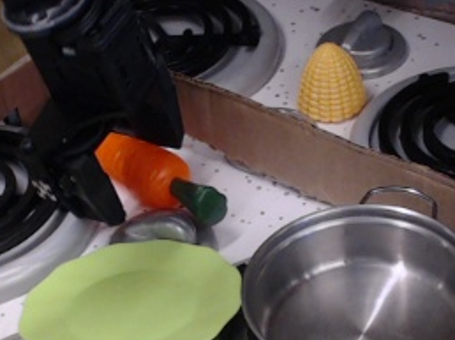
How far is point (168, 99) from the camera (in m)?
0.53
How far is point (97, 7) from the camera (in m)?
0.45
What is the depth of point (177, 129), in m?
0.54
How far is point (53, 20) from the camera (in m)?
0.45
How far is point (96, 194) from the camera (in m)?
0.50
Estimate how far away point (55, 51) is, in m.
0.46
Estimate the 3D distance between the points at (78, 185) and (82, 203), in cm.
3.3
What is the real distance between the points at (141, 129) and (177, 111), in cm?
2.7
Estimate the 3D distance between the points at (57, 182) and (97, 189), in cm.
2.0
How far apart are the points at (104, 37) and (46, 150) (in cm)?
6.6
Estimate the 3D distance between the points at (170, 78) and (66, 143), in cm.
6.9
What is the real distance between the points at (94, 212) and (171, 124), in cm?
5.9
